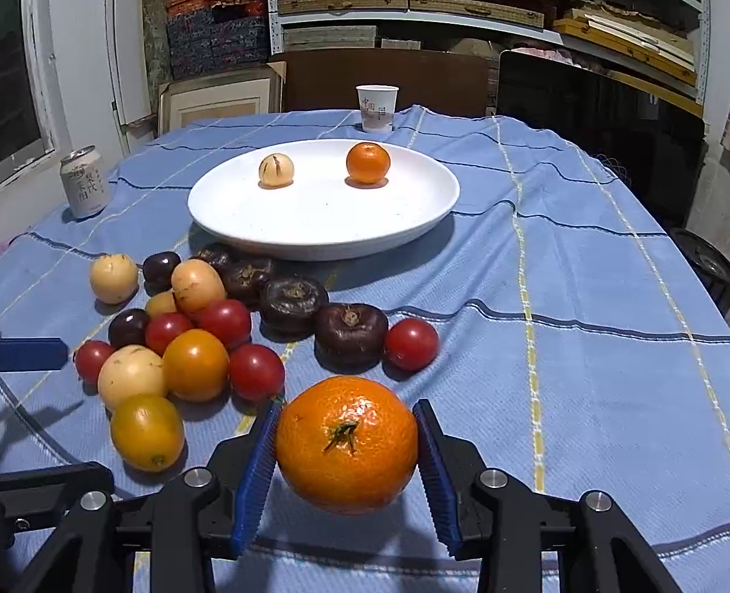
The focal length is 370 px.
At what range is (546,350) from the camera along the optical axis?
0.212 meters

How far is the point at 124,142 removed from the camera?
1321 mm

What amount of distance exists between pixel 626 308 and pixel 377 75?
137.7 cm

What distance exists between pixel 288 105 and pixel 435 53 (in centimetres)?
65.2

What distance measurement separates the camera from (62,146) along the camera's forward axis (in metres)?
1.024

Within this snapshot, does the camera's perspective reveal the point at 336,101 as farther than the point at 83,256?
Yes

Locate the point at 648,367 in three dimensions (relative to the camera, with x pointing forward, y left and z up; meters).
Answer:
(0.195, -0.199, -0.046)

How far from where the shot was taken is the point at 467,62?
3.865ft

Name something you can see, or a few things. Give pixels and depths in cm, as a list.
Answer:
- paper cup (377, 107): 57.4 cm
- white oval plate (322, 227): 31.5 cm
- orange mandarin (346, 444): 9.3 cm
- drink can (83, 181): 35.3 cm
- pale round fruit (276, 169): 36.7 cm

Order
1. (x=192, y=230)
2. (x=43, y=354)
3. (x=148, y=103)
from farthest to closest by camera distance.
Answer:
(x=148, y=103) > (x=192, y=230) > (x=43, y=354)

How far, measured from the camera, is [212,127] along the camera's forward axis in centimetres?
69.7

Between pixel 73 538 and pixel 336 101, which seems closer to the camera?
pixel 73 538

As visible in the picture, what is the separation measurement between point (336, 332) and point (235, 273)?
0.091 m

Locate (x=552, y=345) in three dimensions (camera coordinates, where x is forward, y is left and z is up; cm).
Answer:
(21.6, -12.3, -3.1)

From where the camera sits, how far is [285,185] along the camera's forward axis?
38.8cm

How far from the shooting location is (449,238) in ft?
1.038

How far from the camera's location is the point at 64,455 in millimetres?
137

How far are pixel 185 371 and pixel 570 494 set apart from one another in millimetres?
199
